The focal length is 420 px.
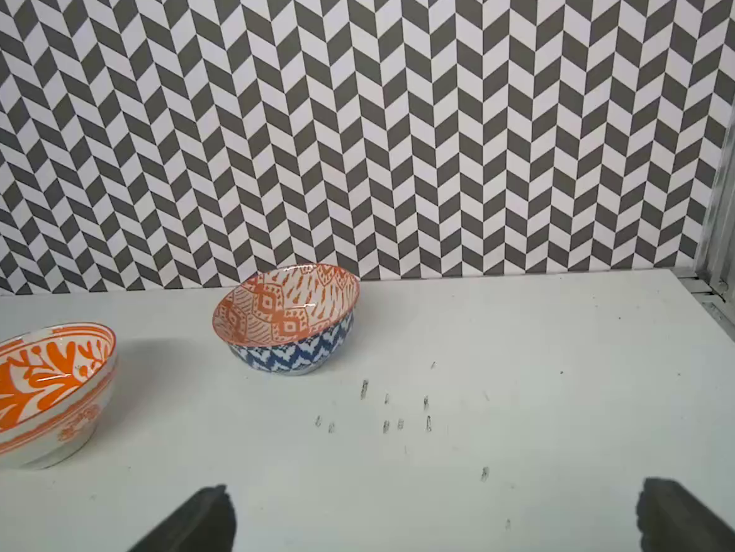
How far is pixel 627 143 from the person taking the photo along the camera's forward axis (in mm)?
410

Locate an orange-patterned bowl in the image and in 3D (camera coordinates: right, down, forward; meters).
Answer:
[3,397], at (-0.263, 0.081, 0.339)

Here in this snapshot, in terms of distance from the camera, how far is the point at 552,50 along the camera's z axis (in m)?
0.378

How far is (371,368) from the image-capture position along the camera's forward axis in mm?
355

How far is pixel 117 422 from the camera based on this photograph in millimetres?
345

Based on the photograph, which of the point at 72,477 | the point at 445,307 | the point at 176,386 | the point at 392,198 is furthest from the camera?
the point at 392,198

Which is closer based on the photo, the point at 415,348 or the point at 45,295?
the point at 415,348

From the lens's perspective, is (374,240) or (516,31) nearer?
(516,31)

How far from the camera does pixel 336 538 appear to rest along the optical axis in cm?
24.3

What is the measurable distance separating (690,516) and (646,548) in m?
0.016

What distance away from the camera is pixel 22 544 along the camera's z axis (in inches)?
10.78

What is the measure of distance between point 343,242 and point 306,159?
97 millimetres

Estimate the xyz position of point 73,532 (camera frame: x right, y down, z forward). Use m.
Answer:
(-0.172, 0.140, 0.274)

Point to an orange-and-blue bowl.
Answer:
(288, 329)

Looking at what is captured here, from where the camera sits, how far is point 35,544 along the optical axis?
272mm

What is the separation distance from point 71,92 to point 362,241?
12.93 inches

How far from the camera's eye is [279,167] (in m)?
0.468

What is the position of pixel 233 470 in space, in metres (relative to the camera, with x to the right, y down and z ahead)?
(-0.085, 0.118, 0.291)

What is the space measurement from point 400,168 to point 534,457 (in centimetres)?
29.3
